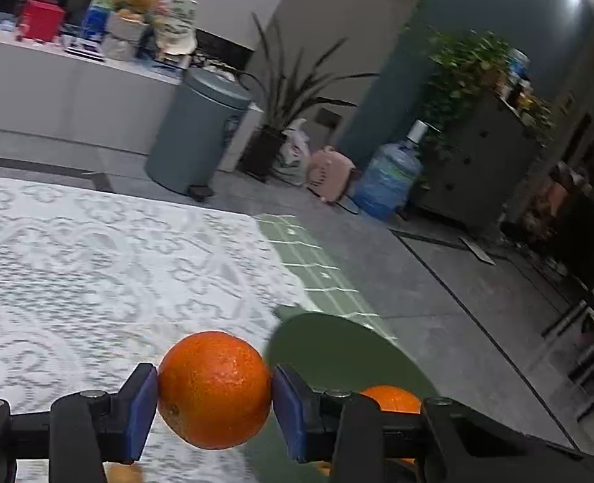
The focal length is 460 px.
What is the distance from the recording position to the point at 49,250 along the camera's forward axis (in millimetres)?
403

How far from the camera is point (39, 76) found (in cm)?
126.8

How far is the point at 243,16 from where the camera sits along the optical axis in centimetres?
180.9

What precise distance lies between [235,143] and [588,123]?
14.357 ft

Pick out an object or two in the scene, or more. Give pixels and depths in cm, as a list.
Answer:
- bowl (333, 346): 42.4 cm

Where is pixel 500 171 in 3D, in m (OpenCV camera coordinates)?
(1.501, -0.513, 3.150)

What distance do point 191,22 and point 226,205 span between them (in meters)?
0.742

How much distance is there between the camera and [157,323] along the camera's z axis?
1.342 ft

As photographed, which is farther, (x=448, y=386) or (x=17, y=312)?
(x=448, y=386)

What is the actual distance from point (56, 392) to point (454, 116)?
2.691m

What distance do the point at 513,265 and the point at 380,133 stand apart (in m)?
1.945

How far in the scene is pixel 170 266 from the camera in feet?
1.603

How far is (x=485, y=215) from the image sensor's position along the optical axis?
11.261ft

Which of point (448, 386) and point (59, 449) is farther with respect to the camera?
point (448, 386)

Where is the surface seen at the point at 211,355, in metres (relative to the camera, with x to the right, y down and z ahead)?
(-0.027, 0.037, 0.146)

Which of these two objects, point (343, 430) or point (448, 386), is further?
point (448, 386)

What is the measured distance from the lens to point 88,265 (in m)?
0.418

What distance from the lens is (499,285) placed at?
9.557 feet
